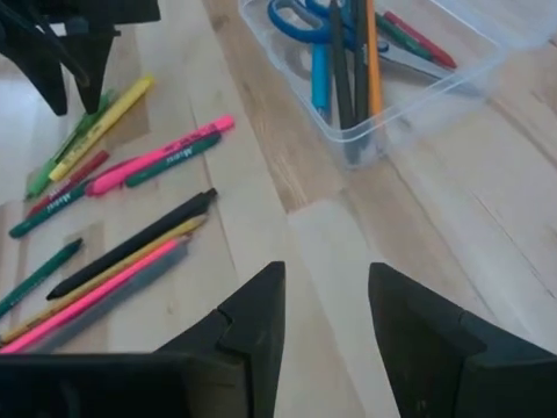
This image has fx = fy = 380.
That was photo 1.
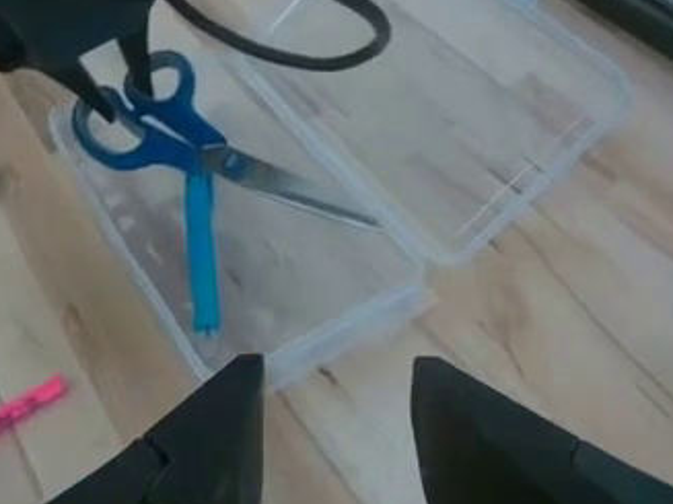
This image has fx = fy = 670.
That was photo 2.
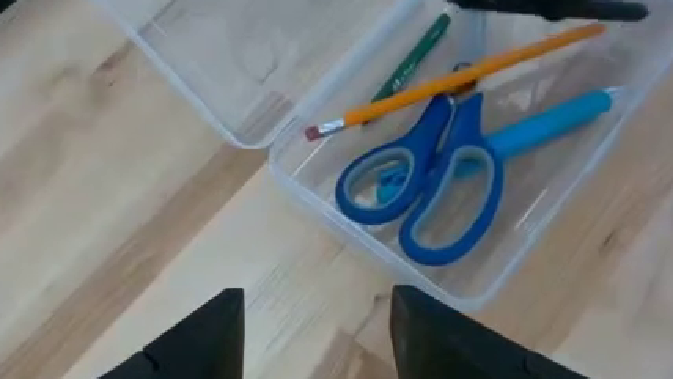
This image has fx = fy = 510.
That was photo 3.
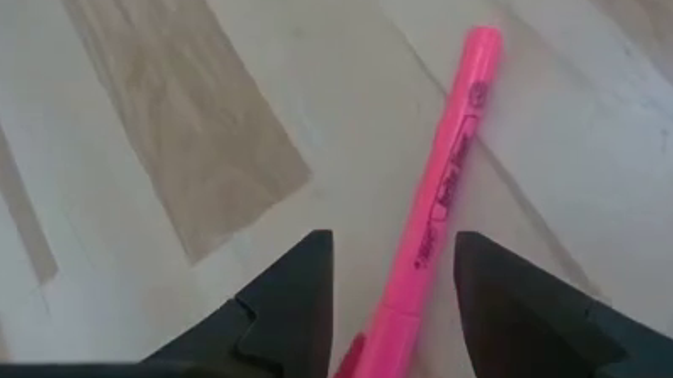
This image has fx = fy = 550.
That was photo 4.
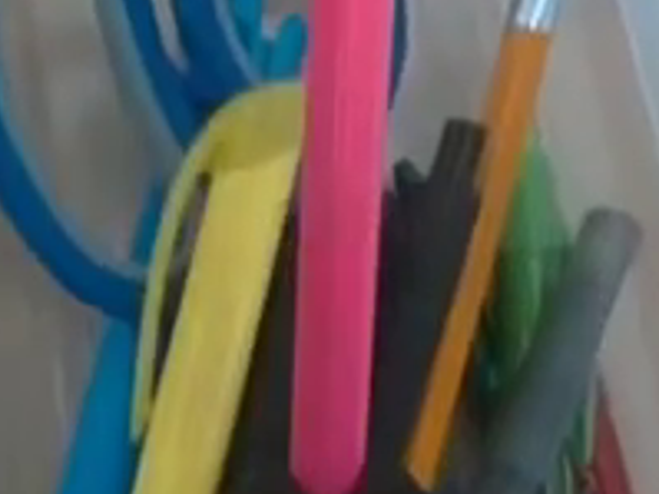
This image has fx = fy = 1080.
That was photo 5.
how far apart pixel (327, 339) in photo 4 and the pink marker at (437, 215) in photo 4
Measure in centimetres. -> roughly 5.6 centimeters
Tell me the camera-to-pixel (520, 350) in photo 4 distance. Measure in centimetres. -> It's about 7.7 centimeters away.
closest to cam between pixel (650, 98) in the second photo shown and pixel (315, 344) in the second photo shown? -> I'd say pixel (315, 344) in the second photo shown.
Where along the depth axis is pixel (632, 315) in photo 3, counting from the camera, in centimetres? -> Its depth is about 25.7 centimeters.
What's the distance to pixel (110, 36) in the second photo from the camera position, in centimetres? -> About 27.4 centimeters.
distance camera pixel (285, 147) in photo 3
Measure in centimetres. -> The camera is 29.4 centimeters from pixel (285, 147) in photo 3.
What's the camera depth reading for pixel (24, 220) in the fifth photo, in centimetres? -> The depth is 15.4 centimeters.
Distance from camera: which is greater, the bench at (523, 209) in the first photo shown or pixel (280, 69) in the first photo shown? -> That's pixel (280, 69) in the first photo shown.
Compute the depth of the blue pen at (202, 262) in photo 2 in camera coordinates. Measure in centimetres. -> It's roughly 35.7 centimeters from the lens.
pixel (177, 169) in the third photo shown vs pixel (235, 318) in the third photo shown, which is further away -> Pixel (177, 169) in the third photo shown is more distant.
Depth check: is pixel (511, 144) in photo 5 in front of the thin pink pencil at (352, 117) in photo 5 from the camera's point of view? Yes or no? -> no
